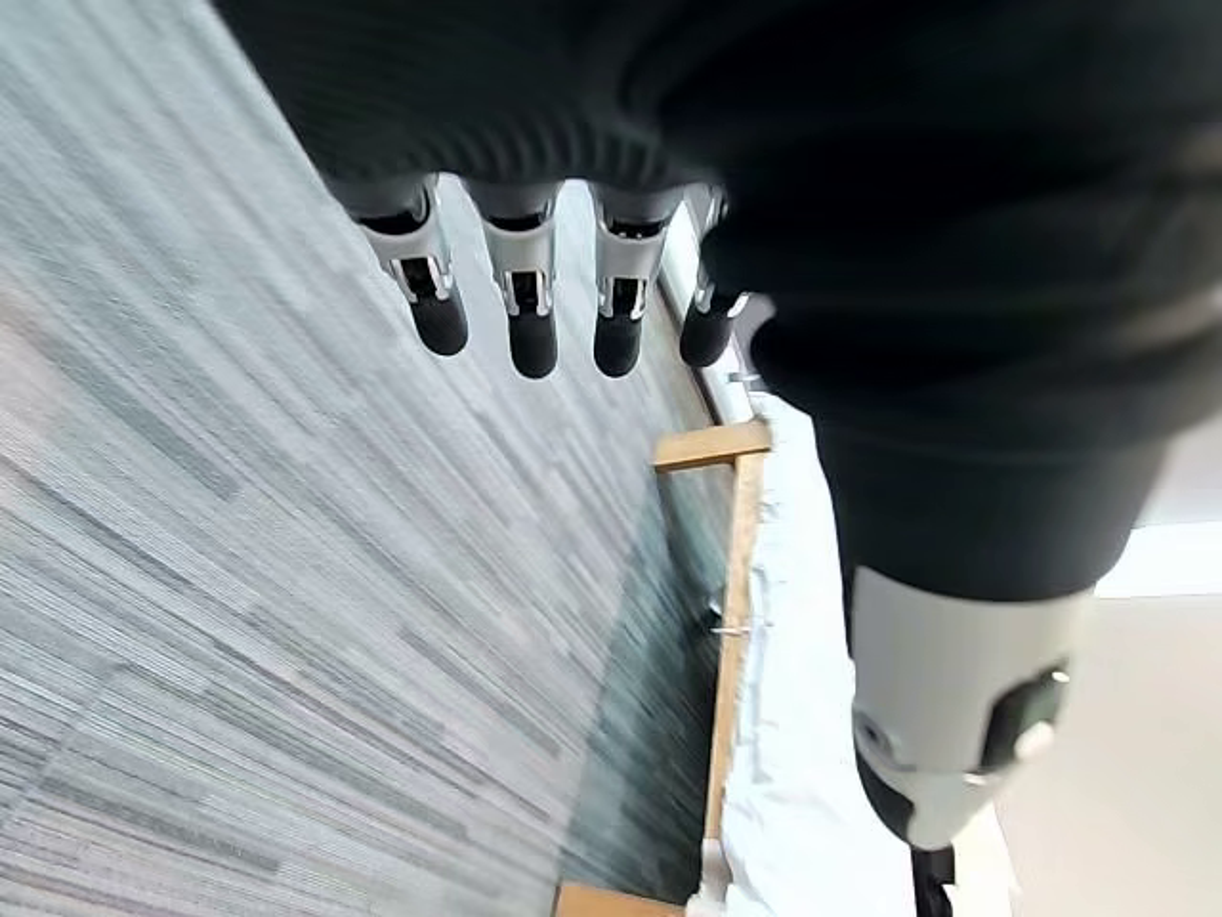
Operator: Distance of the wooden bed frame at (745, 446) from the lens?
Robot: ~152.5cm.
